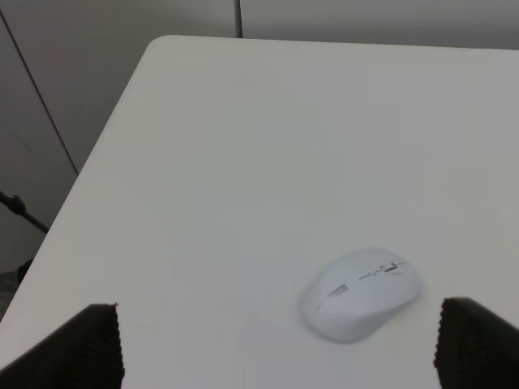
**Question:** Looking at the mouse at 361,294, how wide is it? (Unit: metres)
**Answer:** Roughly 0.06 metres.

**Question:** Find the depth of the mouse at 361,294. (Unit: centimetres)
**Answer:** Roughly 40 centimetres.

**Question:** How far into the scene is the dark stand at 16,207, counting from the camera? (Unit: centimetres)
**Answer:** Roughly 86 centimetres.

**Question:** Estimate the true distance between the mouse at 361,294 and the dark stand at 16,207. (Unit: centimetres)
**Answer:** Roughly 68 centimetres.

